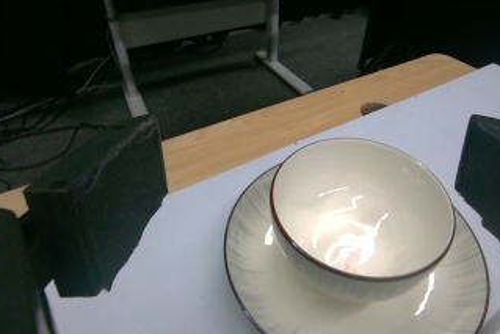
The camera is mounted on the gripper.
Which side, right or left, should the arm veer to avoid clipping the bowl seen at (391, 196)? left
Suppose a robot drags the bowl seen at (391, 196) a little to the left. Relative to the image, is that toward the centre or away from the centre? toward the centre
